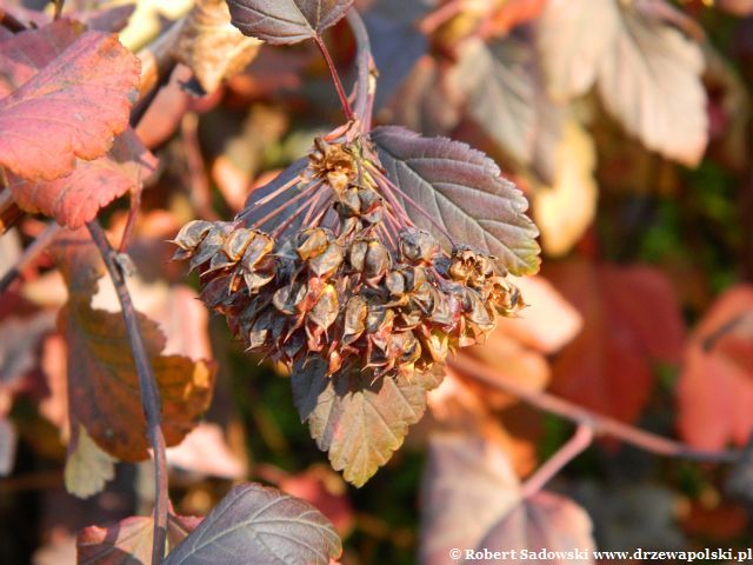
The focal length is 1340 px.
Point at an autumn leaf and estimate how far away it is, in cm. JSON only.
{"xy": [117, 367], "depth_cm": 20.8}
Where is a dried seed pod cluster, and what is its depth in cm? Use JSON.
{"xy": [345, 276], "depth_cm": 17.0}
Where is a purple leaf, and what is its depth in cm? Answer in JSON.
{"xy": [460, 195], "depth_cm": 18.5}
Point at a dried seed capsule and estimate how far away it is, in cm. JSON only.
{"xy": [325, 308], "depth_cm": 16.8}
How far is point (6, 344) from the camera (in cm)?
28.0
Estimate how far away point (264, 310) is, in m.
0.173
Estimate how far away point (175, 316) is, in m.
0.284
